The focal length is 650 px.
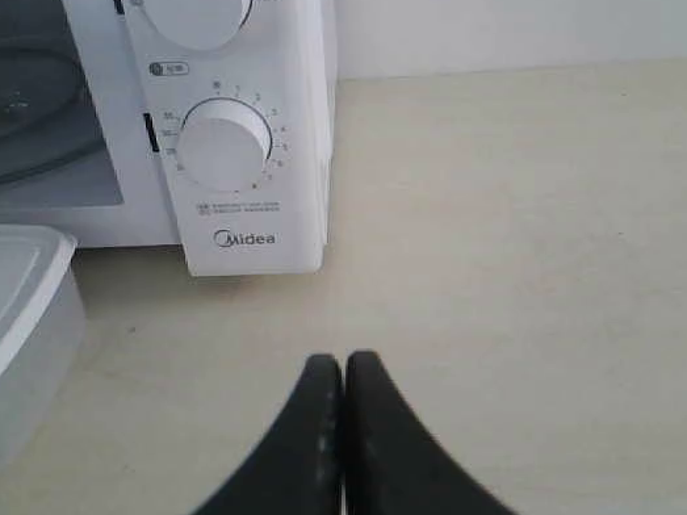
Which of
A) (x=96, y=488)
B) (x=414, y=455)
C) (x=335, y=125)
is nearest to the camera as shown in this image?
(x=414, y=455)

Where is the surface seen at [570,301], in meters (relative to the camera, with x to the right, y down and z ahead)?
(0.135, 0.026, 0.387)

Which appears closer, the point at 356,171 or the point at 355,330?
the point at 355,330

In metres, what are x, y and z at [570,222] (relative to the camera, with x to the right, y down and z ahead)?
(0.157, -0.024, 0.449)

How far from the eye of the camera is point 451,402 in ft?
1.09

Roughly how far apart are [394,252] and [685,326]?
17.5cm

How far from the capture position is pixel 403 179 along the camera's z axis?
508mm

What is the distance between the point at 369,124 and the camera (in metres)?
0.59

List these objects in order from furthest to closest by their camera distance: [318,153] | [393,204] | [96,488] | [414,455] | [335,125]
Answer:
[335,125], [393,204], [318,153], [96,488], [414,455]

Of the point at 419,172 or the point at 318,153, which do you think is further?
the point at 419,172

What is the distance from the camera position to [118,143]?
0.37 metres

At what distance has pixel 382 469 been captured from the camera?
80mm

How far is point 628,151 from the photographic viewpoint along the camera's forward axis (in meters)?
0.52

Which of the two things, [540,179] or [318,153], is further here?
[540,179]

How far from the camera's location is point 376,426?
0.09 m

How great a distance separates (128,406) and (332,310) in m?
0.12

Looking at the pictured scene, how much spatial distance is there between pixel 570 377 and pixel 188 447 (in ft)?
0.65

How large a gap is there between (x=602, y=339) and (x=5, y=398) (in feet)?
1.00

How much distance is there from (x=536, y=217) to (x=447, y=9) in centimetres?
27.8

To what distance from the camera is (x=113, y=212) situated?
16.08 inches

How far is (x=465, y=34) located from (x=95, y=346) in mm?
467

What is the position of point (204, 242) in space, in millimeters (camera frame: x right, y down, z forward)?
(-81, -9, 378)

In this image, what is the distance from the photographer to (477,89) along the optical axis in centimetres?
63.5
